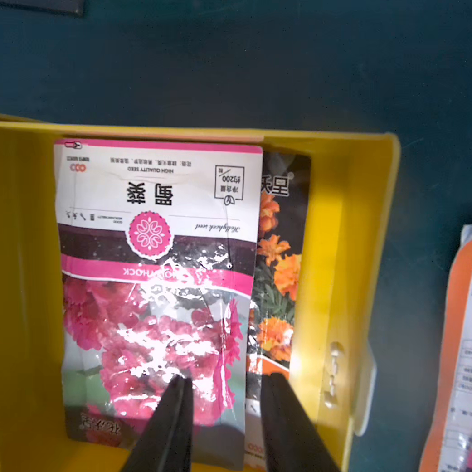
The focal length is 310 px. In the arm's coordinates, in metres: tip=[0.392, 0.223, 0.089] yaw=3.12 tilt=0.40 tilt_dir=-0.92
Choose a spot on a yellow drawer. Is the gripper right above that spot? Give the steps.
Yellow drawer: at (342, 249)
Where the gripper would land: (262, 316)
Error right in the picture ~ 0.036 m
Error up in the picture ~ 0.034 m
Picture right, in the arm's axes = (cos(yaw), sin(yaw)) = (cos(3.12), sin(3.12)) = (-1.000, 0.022)
Picture up, in the arm's axes = (-sin(yaw), cos(yaw)) = (-0.022, -1.000)
Move = error right * picture right + error up * picture up = 0.036 * (-1.000, 0.022) + 0.034 * (-0.022, -1.000) = (-0.037, -0.033) m
New position = tip + move = (0.392, 0.223) + (-0.037, -0.033) = (0.355, 0.190) m
Distance to move = sqrt((-0.037)**2 + (-0.033)**2) = 0.050 m
Lined up (within 0.02 m)? 0.050 >= 0.02, so no
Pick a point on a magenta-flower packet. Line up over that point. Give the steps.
Magenta-flower packet: at (158, 296)
Where the gripper would land: (262, 316)
Error right in the picture ~ -0.052 m
Error up in the picture ~ 0.009 m
Picture right, in the arm's axes = (cos(yaw), sin(yaw)) = (cos(3.12), sin(3.12)) = (-1.000, 0.022)
Picture up, in the arm's axes = (-sin(yaw), cos(yaw)) = (-0.022, -1.000)
Move = error right * picture right + error up * picture up = -0.052 * (-1.000, 0.022) + 0.009 * (-0.022, -1.000) = (0.052, -0.010) m
New position = tip + move = (0.392, 0.223) + (0.052, -0.010) = (0.444, 0.213) m
Distance to move = sqrt(0.052**2 + (-0.010)**2) = 0.053 m
Lined up already (within 0.02 m)? 0.053 >= 0.02, so no
